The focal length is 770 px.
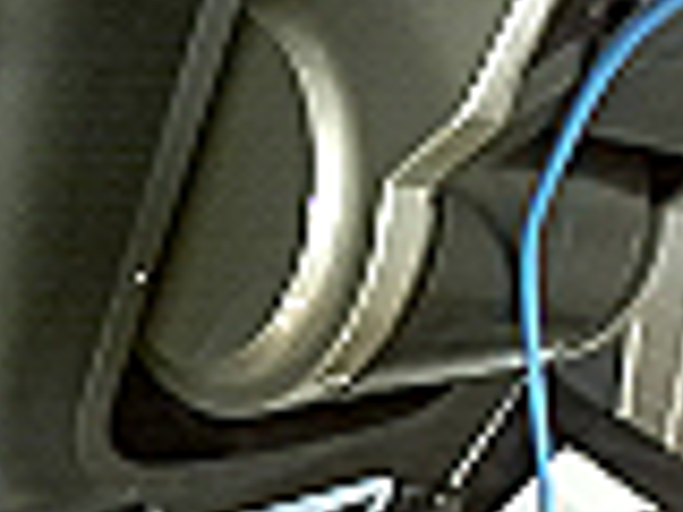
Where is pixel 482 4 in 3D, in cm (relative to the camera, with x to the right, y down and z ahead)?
(2.9, -5.3, 16.4)

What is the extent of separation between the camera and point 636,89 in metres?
0.195

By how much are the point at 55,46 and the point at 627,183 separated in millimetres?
185

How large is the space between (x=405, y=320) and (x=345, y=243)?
0.093 feet

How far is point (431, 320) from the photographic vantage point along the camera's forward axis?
20.4cm

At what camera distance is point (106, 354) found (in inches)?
8.30

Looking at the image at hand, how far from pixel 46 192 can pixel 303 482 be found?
19.9 cm

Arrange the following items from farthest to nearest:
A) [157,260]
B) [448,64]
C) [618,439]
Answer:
[618,439]
[157,260]
[448,64]

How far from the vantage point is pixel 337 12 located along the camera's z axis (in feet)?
0.598

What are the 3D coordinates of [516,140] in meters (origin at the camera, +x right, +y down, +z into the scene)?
(0.040, -0.027, 0.184)

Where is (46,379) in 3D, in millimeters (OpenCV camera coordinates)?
(-86, 36, 215)

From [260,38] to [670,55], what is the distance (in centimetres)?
9.6

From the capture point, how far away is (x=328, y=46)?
0.601 ft

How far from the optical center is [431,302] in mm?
199

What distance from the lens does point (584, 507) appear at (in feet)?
2.802

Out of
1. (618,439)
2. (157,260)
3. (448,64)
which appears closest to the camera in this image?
(448,64)

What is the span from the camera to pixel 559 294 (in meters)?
0.254

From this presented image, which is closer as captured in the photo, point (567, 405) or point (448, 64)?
point (448, 64)

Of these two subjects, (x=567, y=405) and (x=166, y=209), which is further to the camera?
(x=567, y=405)

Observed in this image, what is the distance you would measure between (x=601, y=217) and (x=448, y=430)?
210 millimetres

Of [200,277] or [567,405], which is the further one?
[567,405]

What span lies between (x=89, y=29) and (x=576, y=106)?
11.9 cm

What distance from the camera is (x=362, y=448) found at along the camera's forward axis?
1.229 feet
